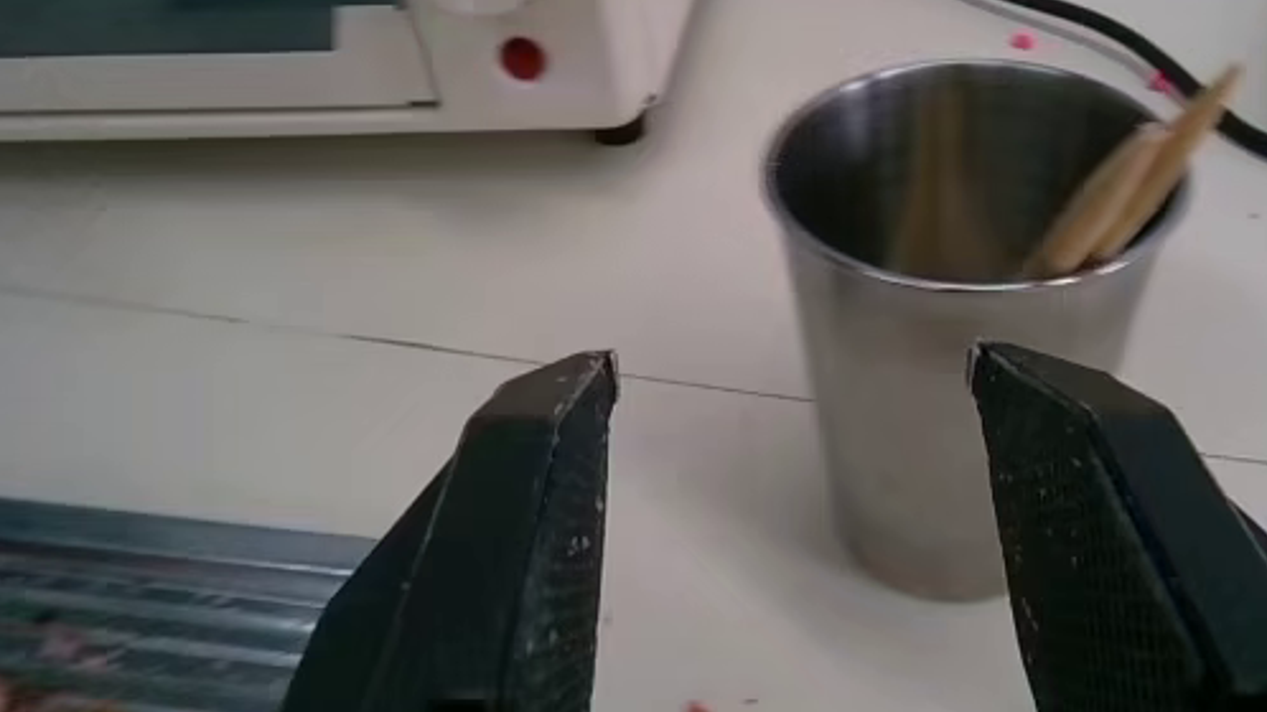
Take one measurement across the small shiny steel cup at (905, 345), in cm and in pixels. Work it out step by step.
Real size ≈ 8.9 cm
Edges: (836, 507), (1027, 66)
Apparent size = √((1027 - 836)² + (507 - 66)²) = 481 px
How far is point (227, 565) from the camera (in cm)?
21.6
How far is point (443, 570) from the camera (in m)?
0.065
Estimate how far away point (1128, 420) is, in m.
0.074
